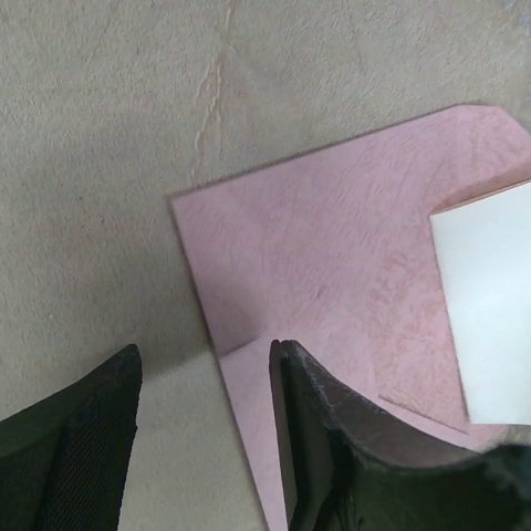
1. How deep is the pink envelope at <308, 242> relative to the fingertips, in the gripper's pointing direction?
35 millimetres
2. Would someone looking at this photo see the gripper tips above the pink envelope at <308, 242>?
no
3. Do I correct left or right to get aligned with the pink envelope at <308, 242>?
right
